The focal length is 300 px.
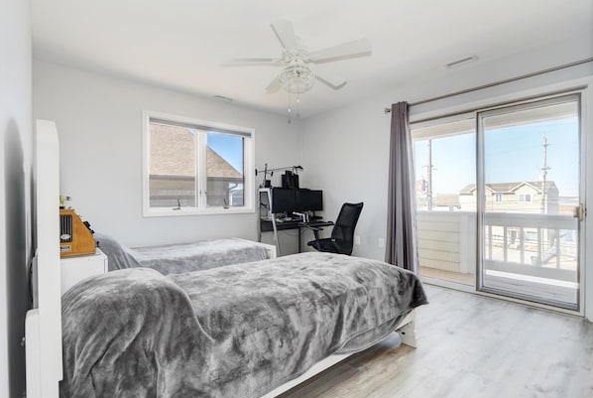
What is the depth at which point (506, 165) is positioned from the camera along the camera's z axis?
3185mm

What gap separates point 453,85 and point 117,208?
4.12m

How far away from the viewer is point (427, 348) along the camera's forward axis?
83.9 inches

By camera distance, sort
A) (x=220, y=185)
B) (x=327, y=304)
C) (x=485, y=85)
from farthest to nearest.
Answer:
(x=220, y=185) → (x=485, y=85) → (x=327, y=304)

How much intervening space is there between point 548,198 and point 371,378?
2.57 m

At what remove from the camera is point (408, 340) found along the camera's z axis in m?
2.17

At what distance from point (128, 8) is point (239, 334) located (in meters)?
2.44

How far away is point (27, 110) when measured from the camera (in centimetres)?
187

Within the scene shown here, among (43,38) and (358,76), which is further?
(358,76)

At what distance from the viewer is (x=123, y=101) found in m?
3.55

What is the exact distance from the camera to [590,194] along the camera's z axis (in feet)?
8.41

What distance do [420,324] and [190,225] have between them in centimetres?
300

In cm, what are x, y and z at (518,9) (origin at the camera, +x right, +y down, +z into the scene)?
(169, -144, 227)

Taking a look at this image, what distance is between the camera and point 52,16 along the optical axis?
2362 mm

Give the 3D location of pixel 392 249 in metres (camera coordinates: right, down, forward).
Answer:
(1.22, 0.64, 3.77)

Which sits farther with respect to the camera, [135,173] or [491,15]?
[135,173]

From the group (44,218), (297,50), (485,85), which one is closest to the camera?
(44,218)

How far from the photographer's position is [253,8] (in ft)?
7.46

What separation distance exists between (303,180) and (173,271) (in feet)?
9.79

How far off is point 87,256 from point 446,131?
407cm

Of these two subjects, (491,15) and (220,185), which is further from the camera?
(220,185)

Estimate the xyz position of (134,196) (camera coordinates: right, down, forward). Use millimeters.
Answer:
(-1927, -33, 3606)

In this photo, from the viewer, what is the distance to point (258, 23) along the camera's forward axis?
2467 mm
